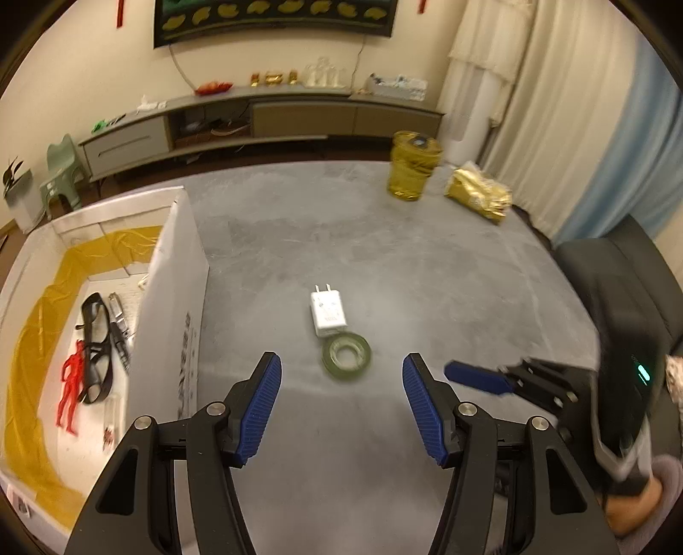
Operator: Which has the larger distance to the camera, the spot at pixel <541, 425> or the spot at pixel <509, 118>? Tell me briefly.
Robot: The farther one is the spot at pixel <509, 118>.
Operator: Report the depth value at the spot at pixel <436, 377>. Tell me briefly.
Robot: Estimated at 25.6 cm.
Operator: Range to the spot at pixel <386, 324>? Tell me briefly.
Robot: About 29.0 cm from the camera.
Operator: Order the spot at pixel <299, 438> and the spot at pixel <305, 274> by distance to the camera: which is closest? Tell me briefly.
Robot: The closer one is the spot at pixel <299, 438>.
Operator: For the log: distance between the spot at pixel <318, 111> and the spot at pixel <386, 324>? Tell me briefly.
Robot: Estimated: 136.7 cm.
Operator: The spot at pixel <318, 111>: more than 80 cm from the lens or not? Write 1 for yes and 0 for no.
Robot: 1
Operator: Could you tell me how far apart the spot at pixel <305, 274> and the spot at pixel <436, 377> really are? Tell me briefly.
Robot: Around 19.5 cm.
